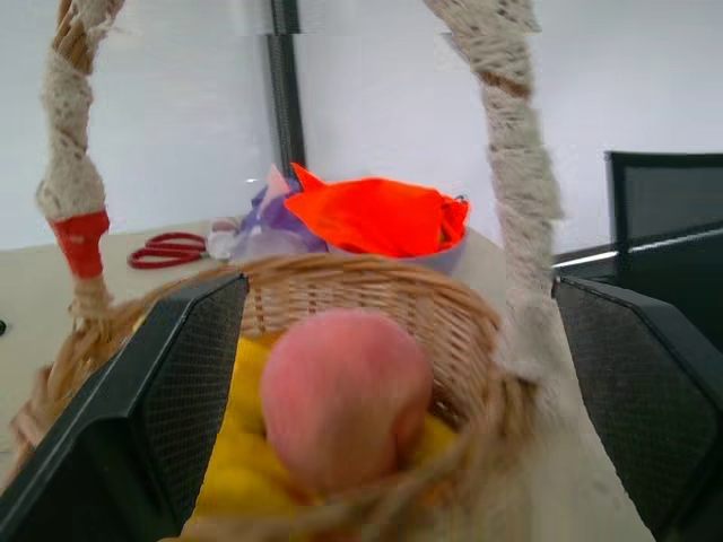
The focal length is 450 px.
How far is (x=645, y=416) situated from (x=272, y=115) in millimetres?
823

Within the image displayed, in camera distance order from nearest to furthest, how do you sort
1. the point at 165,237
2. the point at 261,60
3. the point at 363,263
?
the point at 363,263 → the point at 165,237 → the point at 261,60

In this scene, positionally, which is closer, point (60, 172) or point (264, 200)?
point (60, 172)

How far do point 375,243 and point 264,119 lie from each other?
50.2 centimetres

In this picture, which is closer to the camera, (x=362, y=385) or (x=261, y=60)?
(x=362, y=385)

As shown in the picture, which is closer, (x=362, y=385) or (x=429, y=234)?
(x=362, y=385)

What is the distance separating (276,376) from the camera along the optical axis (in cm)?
18.4

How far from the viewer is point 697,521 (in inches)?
2.44

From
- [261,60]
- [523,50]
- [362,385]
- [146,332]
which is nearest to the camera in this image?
[146,332]

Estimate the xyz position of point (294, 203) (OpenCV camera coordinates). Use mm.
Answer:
(-59, -64, 428)

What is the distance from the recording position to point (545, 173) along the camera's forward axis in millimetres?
137

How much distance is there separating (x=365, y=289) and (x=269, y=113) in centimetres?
62.6

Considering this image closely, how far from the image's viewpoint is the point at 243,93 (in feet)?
2.57

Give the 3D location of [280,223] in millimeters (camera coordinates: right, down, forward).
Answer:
(-81, -51, 480)

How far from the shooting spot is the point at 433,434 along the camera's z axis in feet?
0.63

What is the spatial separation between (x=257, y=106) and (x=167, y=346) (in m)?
0.81

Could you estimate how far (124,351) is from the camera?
65 mm

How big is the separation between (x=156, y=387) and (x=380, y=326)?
0.458 feet

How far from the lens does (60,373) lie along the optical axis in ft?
0.65

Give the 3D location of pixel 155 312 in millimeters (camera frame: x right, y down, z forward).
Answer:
(-33, 7, 73)

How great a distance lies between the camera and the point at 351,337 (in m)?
0.19

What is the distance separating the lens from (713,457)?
0.06 m
